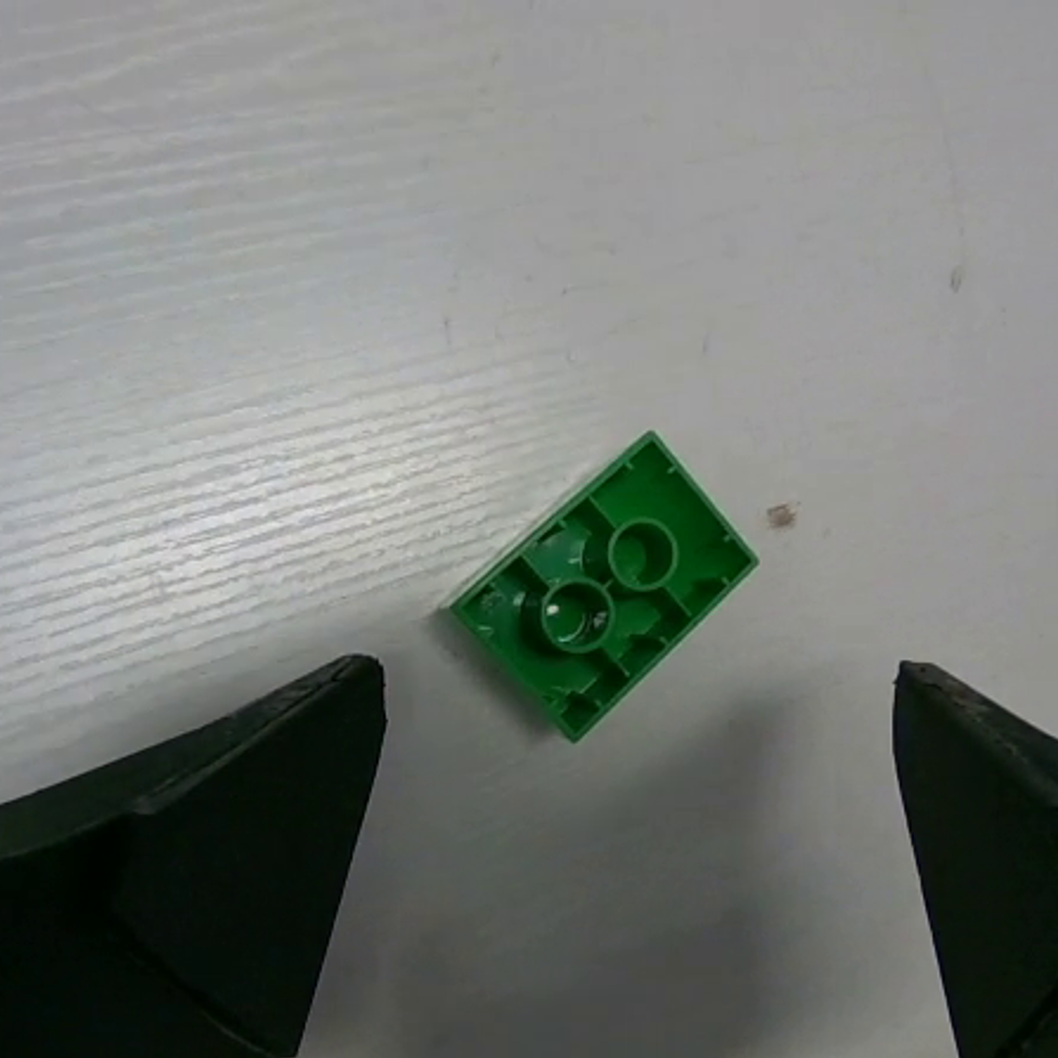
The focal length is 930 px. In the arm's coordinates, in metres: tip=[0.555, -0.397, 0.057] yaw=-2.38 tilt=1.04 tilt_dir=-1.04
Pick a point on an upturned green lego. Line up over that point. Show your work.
Upturned green lego: pixel (607, 588)
Going straight down, the gripper lands at: (605, 681)
Error right in the image ~ 0.000 m
Error up in the image ~ 0.016 m
Image right, in the arm's axes = (cos(yaw), sin(yaw)) = (cos(-2.38), sin(-2.38)) = (-0.724, -0.690)
Image up, in the arm's axes = (-sin(yaw), cos(yaw)) = (0.690, -0.724)
Move = error right * image right + error up * image up = 0.000 * (-0.724, -0.690) + 0.016 * (0.690, -0.724) = (0.011, -0.012) m
New position = tip + move = (0.555, -0.397) + (0.011, -0.012) = (0.566, -0.409) m
Length of the move = sqrt(0.011**2 + (-0.012)**2) = 0.016 m
Lined up already (within 0.02 m)? 0.016 < 0.02, so yes
